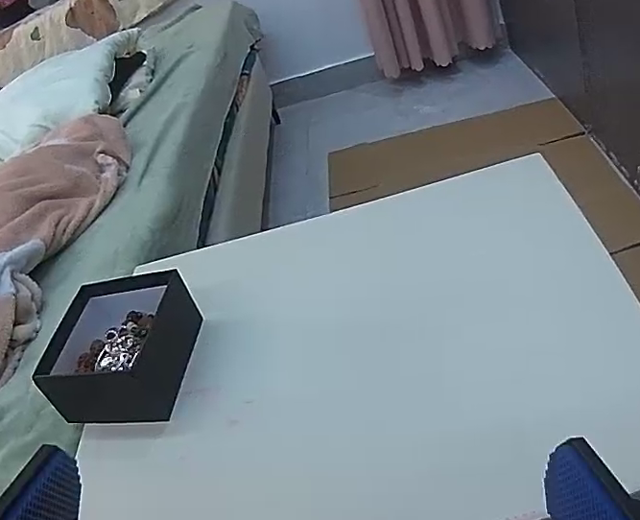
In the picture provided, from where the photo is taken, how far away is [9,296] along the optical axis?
59.1cm

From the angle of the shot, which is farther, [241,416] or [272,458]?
[241,416]

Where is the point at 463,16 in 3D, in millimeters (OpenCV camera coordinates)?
(468, -792, 1769)

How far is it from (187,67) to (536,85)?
3.371 ft

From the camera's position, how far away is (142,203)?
2.563 ft

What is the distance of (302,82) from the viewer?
6.625ft

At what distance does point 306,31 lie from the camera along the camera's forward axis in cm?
191.8

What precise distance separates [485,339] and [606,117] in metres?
1.03

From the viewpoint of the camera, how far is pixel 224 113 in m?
1.23

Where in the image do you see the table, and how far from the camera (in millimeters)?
[407,388], 394 millimeters

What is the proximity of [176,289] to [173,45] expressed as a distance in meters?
1.17

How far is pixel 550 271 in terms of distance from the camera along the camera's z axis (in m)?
0.43

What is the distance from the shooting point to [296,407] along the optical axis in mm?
411

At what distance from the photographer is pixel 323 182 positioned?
5.161 feet

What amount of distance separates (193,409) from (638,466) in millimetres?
318

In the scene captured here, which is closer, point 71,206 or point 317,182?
point 71,206

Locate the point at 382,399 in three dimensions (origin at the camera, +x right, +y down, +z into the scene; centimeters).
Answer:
(4.2, 9.5, 39.2)

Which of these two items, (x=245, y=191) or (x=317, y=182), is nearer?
(x=245, y=191)
